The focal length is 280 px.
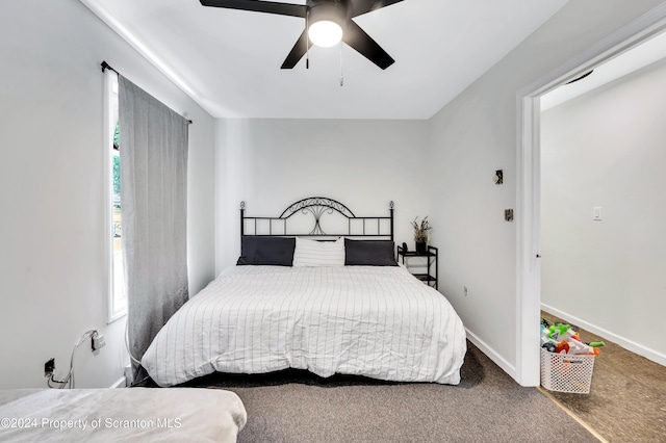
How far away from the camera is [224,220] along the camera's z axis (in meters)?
3.72

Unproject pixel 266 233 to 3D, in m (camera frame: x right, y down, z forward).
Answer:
(-0.89, 0.16, 3.76)

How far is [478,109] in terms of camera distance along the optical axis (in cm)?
260

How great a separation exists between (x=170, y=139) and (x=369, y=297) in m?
2.21

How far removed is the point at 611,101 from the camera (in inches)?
105

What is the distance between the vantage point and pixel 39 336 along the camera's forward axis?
139 centimetres

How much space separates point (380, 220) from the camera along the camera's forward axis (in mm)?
3777

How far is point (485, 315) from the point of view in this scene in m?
2.52

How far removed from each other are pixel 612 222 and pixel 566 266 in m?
0.71

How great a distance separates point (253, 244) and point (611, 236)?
3725mm

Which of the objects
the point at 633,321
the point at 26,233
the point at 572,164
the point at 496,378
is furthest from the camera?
the point at 572,164

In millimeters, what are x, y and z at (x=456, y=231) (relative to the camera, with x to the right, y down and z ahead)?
(1361, 109, 3064)

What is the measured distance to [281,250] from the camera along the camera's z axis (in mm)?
3309

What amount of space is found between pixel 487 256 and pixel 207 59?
291 cm

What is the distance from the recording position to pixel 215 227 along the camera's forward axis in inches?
146

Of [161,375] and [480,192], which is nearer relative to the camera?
[161,375]

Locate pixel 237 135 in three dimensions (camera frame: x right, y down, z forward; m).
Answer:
(-1.27, -1.14, 3.69)

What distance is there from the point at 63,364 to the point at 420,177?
3.76 metres

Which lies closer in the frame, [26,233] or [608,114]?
[26,233]

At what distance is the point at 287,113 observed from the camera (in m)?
3.51

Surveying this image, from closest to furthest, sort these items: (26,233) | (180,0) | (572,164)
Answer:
(26,233), (180,0), (572,164)

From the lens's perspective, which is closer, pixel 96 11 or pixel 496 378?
pixel 96 11

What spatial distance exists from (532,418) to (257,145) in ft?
12.2
